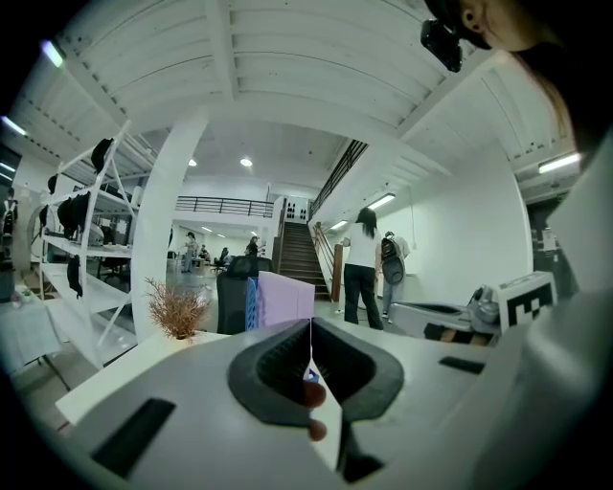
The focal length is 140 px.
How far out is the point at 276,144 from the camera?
5.156 meters

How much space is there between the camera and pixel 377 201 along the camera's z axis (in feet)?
9.114

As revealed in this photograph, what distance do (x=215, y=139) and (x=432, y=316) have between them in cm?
729.9

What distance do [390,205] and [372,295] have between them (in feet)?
8.471

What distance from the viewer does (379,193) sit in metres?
3.059

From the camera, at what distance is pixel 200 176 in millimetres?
6104

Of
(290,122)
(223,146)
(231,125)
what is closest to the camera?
(290,122)

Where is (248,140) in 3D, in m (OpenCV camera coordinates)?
(-2.422, -4.317, 4.807)

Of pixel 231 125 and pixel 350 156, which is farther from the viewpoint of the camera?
pixel 231 125

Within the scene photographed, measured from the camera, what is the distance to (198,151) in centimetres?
478.7

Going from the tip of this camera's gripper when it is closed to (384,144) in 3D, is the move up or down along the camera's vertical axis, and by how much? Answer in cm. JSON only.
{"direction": "up", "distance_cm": 134.9}

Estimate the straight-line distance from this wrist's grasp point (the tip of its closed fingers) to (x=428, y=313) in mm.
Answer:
124

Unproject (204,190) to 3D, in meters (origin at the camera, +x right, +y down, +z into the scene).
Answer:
(-5.191, -2.795, 6.035)

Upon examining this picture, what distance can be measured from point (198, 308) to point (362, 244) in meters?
1.626

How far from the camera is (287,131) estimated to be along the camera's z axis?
14.899 ft

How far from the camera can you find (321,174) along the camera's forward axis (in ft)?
22.335

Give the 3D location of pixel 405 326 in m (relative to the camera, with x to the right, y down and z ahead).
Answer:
(0.110, 0.091, 0.133)

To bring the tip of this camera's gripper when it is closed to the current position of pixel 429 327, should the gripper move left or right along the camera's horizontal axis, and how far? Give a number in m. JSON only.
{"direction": "right", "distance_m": 0.119}

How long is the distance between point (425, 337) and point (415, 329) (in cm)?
1.5

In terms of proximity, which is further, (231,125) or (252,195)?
(252,195)

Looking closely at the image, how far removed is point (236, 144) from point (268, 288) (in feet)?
22.988

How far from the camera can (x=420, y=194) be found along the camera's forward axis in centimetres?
235.7

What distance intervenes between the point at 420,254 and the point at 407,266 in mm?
381

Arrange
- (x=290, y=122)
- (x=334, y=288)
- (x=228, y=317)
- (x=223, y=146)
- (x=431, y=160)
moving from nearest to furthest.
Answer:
(x=228, y=317) < (x=290, y=122) < (x=431, y=160) < (x=334, y=288) < (x=223, y=146)

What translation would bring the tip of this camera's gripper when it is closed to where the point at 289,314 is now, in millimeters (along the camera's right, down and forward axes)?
(-43, 73, 143)

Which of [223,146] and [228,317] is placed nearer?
[228,317]

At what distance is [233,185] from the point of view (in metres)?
6.472
